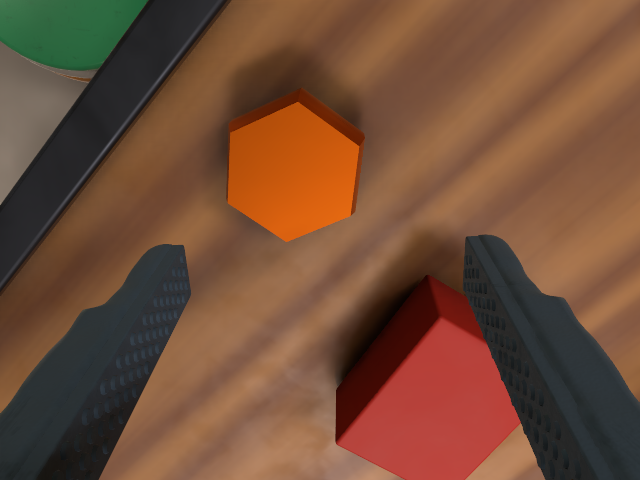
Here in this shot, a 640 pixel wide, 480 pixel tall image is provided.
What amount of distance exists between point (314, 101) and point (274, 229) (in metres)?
0.060

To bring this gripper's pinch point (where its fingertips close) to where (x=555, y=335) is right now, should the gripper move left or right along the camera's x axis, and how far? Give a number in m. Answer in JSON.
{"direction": "right", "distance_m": 0.045}

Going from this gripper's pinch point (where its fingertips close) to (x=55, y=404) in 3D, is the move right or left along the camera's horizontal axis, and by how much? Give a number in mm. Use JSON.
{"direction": "left", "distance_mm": 47}

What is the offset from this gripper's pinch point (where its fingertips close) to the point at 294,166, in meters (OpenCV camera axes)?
(-0.012, -0.040, 0.081)

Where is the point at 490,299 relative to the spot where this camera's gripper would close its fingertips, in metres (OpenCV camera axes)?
(0.039, 0.007, -0.032)

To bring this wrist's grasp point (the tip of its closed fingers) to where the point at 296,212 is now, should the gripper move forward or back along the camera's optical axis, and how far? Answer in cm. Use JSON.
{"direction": "forward", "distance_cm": 8.9}

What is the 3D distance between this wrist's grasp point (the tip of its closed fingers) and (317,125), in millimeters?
92

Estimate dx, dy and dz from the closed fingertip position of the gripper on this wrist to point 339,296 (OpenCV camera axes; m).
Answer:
(0.009, 0.023, 0.139)

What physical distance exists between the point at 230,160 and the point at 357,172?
0.056m

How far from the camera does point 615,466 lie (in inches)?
3.20

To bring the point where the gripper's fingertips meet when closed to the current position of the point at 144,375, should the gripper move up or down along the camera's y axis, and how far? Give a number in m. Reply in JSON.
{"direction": "down", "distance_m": 0.024}

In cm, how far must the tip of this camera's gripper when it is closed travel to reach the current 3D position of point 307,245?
12.8

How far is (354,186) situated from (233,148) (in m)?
0.055

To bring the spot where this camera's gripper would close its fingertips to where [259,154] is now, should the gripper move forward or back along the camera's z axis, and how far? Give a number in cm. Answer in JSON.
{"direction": "forward", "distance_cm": 7.9}

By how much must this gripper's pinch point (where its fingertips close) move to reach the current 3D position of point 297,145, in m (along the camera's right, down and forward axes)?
(-0.011, -0.048, 0.077)

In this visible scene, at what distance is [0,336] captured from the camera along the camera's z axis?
1.067ft

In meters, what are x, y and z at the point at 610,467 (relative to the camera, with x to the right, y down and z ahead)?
(0.042, 0.033, 0.082)

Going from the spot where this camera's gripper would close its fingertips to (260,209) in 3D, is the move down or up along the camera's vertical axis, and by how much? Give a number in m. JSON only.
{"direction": "up", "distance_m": 0.021}

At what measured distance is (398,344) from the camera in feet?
0.930

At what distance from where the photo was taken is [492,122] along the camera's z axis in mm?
268
